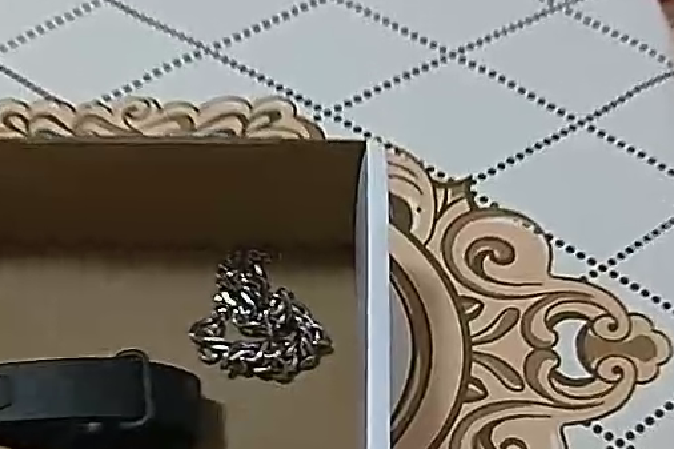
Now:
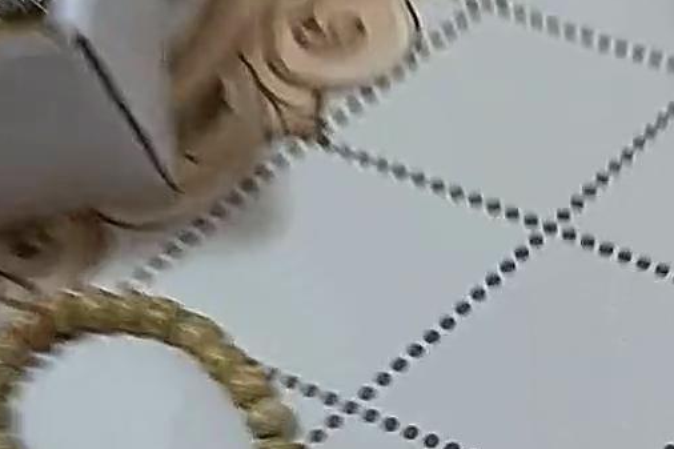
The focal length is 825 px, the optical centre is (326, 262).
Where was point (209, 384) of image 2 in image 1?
out of view
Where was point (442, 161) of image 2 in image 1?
out of view
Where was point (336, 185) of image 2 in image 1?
out of view
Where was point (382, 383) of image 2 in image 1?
out of view
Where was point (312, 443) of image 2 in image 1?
out of view
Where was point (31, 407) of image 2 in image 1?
out of view
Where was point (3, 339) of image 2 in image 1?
out of view
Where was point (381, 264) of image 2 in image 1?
out of view
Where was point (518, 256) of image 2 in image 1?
out of view
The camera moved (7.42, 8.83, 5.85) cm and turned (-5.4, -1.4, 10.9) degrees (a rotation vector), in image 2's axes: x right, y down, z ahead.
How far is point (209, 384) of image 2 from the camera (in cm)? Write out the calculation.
In image 1: out of view, so can't triangulate
Estimated depth ~ 18.7 cm
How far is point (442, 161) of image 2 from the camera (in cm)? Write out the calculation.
In image 1: out of view, so can't triangulate
Estimated depth ~ 20.1 cm
